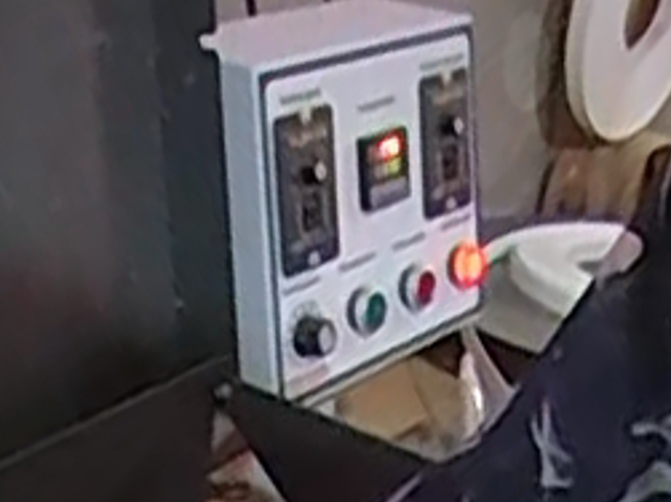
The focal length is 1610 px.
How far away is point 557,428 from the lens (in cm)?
36.2

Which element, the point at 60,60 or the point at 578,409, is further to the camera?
the point at 60,60

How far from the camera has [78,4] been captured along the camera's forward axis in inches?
36.13

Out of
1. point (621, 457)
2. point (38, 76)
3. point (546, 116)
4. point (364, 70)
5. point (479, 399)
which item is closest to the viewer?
point (621, 457)

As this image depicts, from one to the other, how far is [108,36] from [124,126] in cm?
6.3

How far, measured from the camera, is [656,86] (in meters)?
1.949

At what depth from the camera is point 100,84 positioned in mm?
959

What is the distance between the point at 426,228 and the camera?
1096 millimetres

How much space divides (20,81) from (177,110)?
0.110 metres

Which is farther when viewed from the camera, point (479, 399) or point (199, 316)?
point (479, 399)

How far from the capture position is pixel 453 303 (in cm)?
114.0

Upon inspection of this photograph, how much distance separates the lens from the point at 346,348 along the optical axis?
1051mm

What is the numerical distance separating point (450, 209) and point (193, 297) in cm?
19.6

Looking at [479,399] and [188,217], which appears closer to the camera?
[188,217]

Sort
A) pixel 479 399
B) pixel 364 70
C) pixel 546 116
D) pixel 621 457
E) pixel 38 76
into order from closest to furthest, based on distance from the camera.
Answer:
pixel 621 457, pixel 38 76, pixel 364 70, pixel 479 399, pixel 546 116

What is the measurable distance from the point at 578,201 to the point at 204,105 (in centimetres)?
104.9

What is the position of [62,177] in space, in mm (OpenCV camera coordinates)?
(-165, -44, 967)

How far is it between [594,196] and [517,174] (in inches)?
3.68

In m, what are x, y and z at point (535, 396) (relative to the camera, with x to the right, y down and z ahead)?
(0.045, 0.033, 0.365)

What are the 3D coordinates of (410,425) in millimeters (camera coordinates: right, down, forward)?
(52, 123, 1141)

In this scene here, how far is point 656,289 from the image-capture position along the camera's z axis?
353mm

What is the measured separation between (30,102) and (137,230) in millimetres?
121

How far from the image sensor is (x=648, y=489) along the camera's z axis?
1.153ft
